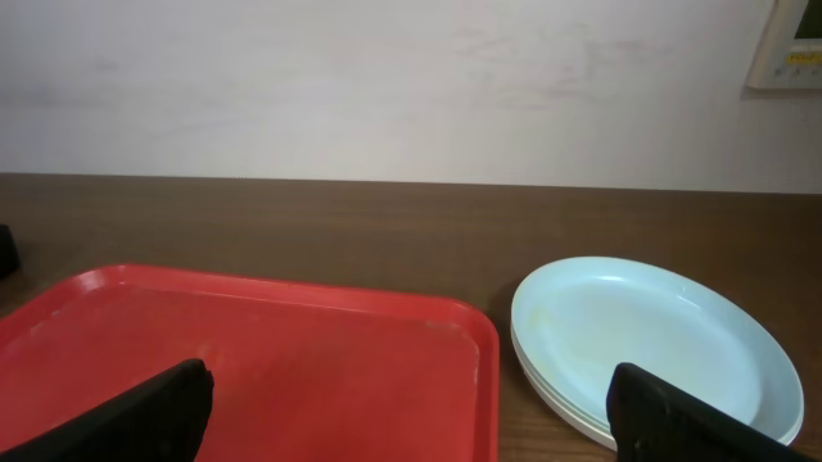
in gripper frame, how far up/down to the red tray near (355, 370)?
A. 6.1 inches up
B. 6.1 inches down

B. 6.1 inches down

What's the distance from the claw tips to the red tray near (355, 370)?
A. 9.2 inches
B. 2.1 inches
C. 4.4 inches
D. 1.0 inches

A. 9.2 inches

